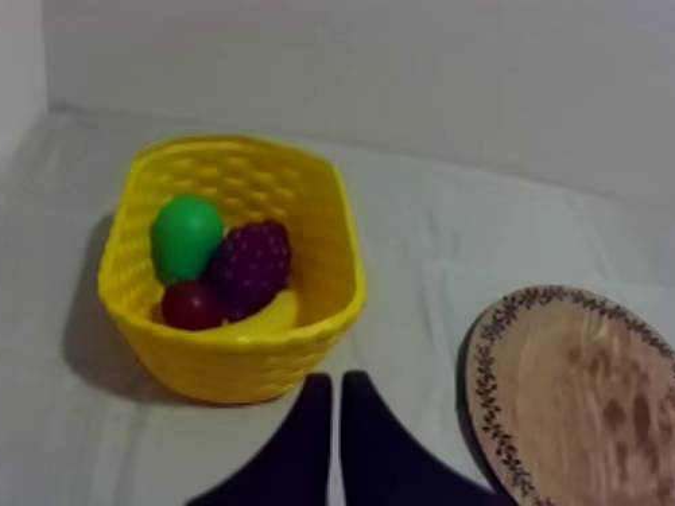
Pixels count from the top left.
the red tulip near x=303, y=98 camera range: Can't see any red tulip.
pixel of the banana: x=267, y=315
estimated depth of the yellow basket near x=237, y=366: 0.326 m.
